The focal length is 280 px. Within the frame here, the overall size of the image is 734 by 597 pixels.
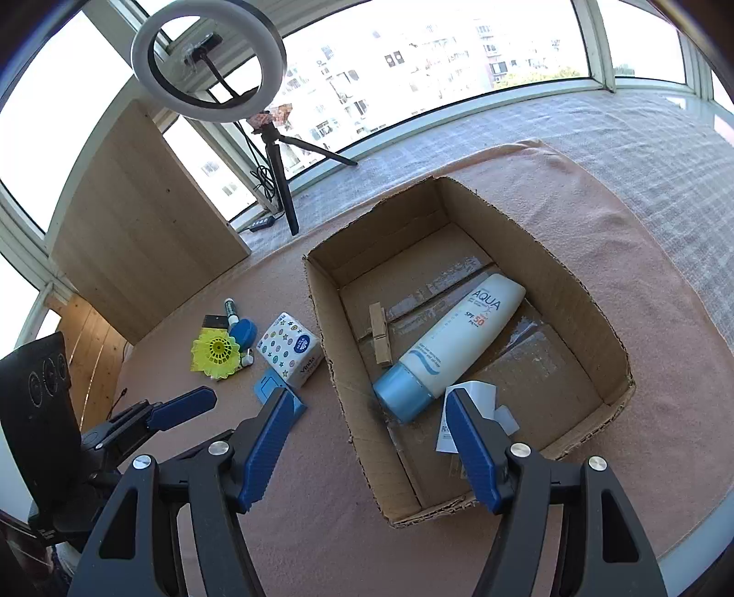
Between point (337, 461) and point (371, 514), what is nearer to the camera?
point (371, 514)

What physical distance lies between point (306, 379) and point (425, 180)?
236mm

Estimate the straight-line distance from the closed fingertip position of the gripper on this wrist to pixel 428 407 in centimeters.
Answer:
9.6

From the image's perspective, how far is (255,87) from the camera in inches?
11.00

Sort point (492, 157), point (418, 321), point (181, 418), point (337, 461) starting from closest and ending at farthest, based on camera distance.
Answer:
point (181, 418) → point (337, 461) → point (418, 321) → point (492, 157)

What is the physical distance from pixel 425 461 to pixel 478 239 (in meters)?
0.21

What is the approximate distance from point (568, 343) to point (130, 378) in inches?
34.75

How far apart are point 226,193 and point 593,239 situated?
0.68 meters

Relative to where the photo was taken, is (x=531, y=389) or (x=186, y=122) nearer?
(x=531, y=389)

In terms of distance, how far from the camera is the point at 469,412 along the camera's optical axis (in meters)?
0.09

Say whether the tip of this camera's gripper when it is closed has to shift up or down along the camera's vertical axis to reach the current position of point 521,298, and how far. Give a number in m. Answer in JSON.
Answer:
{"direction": "up", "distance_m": 0.053}

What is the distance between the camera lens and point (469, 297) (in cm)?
21.8

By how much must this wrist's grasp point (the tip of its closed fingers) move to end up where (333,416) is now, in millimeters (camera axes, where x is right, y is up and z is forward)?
(-33, -53, 121)

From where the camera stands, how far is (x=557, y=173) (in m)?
0.27

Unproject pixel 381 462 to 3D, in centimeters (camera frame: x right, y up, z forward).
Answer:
(0.9, -9.5, 17.1)

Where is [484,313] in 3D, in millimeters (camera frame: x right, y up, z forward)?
(87, 4, 202)

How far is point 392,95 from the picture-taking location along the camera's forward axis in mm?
441

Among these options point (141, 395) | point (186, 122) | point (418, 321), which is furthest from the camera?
point (141, 395)

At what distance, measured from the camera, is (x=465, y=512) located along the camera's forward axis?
0.16 metres

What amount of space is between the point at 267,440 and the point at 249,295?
1.251 feet

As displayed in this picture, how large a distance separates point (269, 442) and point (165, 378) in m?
0.51

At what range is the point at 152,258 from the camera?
47.1 centimetres

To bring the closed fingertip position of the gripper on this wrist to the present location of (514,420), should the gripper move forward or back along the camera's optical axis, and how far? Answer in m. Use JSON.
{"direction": "forward", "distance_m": 0.032}

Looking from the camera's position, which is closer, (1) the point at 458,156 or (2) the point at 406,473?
(2) the point at 406,473

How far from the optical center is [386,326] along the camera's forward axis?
0.26 meters

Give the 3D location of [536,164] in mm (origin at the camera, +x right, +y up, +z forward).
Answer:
(228, 210, 292)

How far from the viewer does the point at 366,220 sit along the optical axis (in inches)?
10.97
